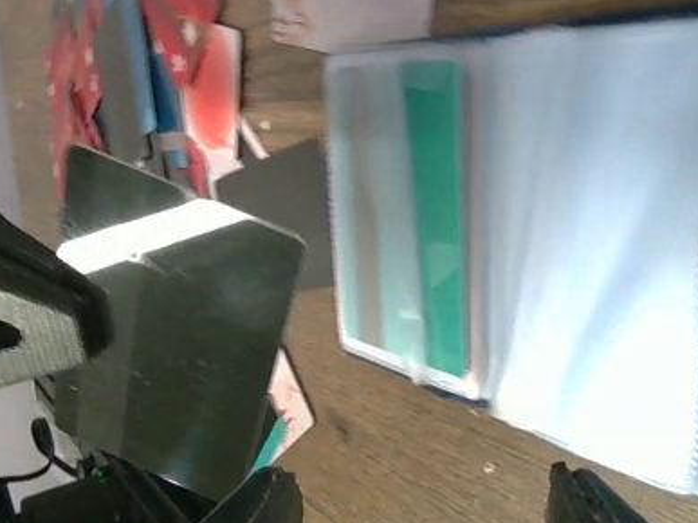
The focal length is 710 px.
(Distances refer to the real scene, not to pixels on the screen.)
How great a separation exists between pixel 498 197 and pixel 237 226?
0.065 metres

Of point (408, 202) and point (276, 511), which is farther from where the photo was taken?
point (408, 202)

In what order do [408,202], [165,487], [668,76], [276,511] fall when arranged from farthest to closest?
[165,487] → [408,202] → [668,76] → [276,511]

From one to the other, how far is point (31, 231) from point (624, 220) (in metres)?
0.626

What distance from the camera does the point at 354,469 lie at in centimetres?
27.1

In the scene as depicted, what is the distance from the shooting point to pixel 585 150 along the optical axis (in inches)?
5.79

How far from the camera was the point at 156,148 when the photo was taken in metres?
0.365

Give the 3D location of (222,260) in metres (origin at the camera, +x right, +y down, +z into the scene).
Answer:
(-0.025, 0.000, 0.145)

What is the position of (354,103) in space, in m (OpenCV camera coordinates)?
(0.002, -0.047, 0.208)

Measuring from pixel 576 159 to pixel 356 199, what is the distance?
8.2 centimetres

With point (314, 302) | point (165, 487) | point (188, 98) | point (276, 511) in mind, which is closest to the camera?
point (276, 511)

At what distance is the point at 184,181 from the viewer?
1.139ft

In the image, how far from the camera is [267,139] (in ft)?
0.923

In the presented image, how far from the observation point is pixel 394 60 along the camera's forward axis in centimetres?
19.2

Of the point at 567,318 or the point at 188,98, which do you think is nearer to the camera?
the point at 567,318

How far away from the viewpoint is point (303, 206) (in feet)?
0.871

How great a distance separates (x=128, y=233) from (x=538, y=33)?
0.325 feet

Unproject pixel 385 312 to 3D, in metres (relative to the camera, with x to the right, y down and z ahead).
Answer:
(0.011, 0.016, 0.214)

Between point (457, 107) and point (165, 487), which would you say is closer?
point (457, 107)

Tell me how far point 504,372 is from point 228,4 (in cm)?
19.6

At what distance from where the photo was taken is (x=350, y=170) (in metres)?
0.216

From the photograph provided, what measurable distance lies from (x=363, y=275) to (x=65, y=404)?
0.091 m

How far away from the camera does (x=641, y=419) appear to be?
0.146m
